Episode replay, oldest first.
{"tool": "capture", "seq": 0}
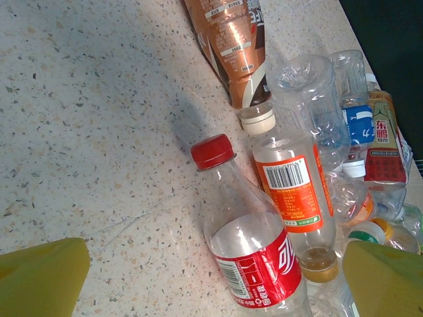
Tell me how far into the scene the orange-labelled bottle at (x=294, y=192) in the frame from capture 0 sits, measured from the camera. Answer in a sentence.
As far as I can tell, the orange-labelled bottle at (x=294, y=192) in the frame from capture 0 is 22.7 centimeters from the camera.
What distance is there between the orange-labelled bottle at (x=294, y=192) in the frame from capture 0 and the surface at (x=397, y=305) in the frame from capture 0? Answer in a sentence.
Taking depth into account, the orange-labelled bottle at (x=294, y=192) in the frame from capture 0 and the surface at (x=397, y=305) in the frame from capture 0 are 16.2 centimeters apart.
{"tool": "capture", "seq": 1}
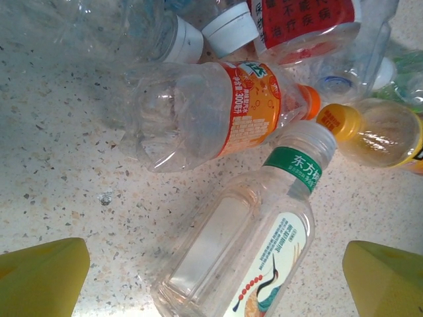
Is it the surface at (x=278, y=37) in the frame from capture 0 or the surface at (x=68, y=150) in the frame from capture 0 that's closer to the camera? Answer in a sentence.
Of the surface at (x=278, y=37) in the frame from capture 0 and the surface at (x=68, y=150) in the frame from capture 0, the camera is closer to the surface at (x=68, y=150) in the frame from capture 0.
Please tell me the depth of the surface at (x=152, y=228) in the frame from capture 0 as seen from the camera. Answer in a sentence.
The camera depth at the surface at (x=152, y=228) in the frame from capture 0 is 19.1 centimeters.
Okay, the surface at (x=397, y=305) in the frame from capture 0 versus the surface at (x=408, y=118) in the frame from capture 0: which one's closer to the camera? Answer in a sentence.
Weighing the surface at (x=397, y=305) in the frame from capture 0 against the surface at (x=408, y=118) in the frame from capture 0 for camera distance, the nearer is the surface at (x=397, y=305) in the frame from capture 0.
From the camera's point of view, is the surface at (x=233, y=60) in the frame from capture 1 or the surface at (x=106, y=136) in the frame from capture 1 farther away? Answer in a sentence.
Between the surface at (x=233, y=60) in the frame from capture 1 and the surface at (x=106, y=136) in the frame from capture 1, the one that lies farther from the camera is the surface at (x=233, y=60) in the frame from capture 1.
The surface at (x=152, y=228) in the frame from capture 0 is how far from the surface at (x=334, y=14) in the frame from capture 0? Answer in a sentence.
The distance of the surface at (x=334, y=14) in the frame from capture 0 from the surface at (x=152, y=228) in the frame from capture 0 is about 46.4 centimeters.
